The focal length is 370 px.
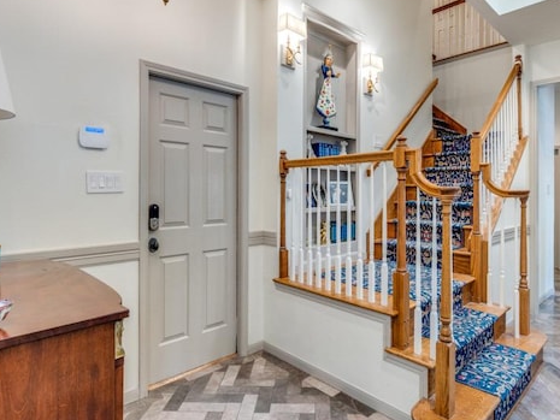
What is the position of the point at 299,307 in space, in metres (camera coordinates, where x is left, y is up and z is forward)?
(-0.14, -0.70, 2.63)

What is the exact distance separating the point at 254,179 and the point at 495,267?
2.17m

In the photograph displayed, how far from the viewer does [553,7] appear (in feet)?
9.79

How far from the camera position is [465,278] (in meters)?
2.71

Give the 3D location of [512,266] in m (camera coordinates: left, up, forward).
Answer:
(-2.14, -0.52, 3.24)

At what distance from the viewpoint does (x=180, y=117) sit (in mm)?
2582

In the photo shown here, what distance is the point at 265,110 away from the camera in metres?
2.91

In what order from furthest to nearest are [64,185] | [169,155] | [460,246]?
[460,246]
[169,155]
[64,185]

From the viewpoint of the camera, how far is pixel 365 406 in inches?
84.2

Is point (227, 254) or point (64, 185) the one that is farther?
point (227, 254)

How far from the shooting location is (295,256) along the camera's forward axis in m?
2.77

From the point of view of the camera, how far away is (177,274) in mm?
2598

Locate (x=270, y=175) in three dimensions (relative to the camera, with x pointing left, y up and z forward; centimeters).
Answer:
(7, 27, 288)

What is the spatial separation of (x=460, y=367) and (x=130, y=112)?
2.46 metres

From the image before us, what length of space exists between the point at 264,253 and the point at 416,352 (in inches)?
55.4

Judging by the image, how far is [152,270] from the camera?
8.10ft

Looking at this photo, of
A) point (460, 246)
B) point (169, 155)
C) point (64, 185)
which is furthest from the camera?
point (460, 246)

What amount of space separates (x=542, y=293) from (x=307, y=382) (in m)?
3.17

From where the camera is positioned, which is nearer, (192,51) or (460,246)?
(192,51)

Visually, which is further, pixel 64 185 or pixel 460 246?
pixel 460 246

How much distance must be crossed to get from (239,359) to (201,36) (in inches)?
92.3

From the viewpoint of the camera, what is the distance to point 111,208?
7.35ft

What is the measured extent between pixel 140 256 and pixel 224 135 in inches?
41.6
